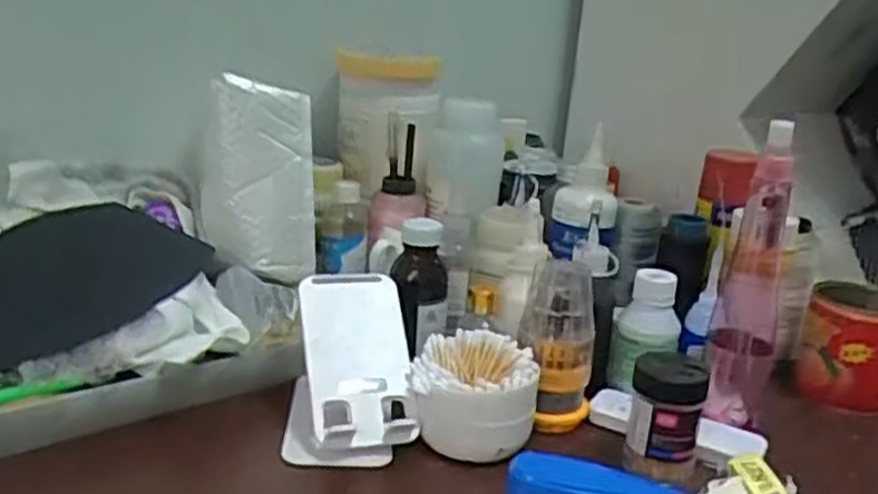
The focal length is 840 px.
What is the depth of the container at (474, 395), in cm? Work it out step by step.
Endpoints: (474, 329), (474, 463)
Actual span ≈ 8.8 cm
Span in pixels = 463 - 329 = 134 px
Distance from the camera = focal length · actual span / span in pixels = 840 · 8.8 / 134 = 55.2 cm
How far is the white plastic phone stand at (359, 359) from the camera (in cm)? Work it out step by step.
Endpoints: (350, 273), (350, 467)
Actual span ≈ 12.7 cm
Span in pixels = 467 - 273 = 194 px
Distance from the camera = focal length · actual span / span in pixels = 840 · 12.7 / 194 = 55.0 cm
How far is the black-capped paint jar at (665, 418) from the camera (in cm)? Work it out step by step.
Endpoints: (675, 352), (654, 479)
Actual span ≈ 8.2 cm
Span in pixels = √((675 - 654)² + (479 - 352)²) = 129 px
Distance from the camera = focal length · actual span / span in pixels = 840 · 8.2 / 129 = 53.4 cm
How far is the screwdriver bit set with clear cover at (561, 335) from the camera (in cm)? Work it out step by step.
Endpoints: (555, 258), (555, 433)
Actual span ≈ 12.0 cm
Span in pixels = 433 - 258 = 175 px
Distance from the camera = focal length · actual span / span in pixels = 840 · 12.0 / 175 = 57.6 cm
